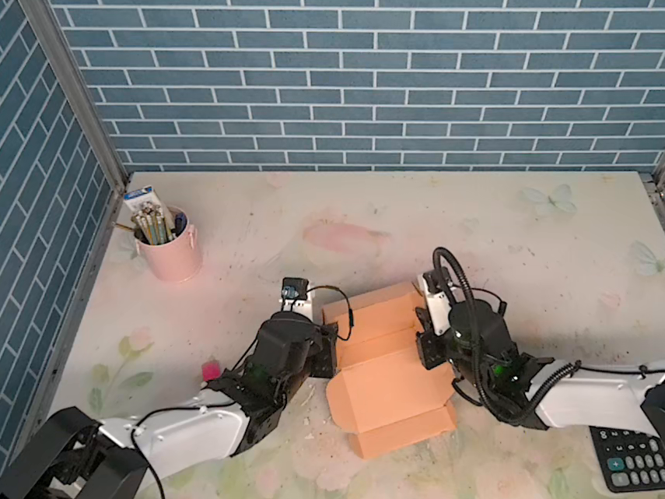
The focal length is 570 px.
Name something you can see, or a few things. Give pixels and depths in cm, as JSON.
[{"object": "pink pen cup", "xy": [183, 254], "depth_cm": 101.2}]
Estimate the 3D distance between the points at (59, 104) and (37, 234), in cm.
25.5
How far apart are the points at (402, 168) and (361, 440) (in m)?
0.598
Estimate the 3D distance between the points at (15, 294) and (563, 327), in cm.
90.8
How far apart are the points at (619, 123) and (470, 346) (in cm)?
70.0
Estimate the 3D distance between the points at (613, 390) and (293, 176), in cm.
85.0
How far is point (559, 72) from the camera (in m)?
1.070
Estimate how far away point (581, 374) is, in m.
0.618
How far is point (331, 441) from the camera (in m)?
0.875
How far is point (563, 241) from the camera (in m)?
1.136
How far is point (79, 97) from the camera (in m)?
1.081
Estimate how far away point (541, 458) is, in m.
0.864
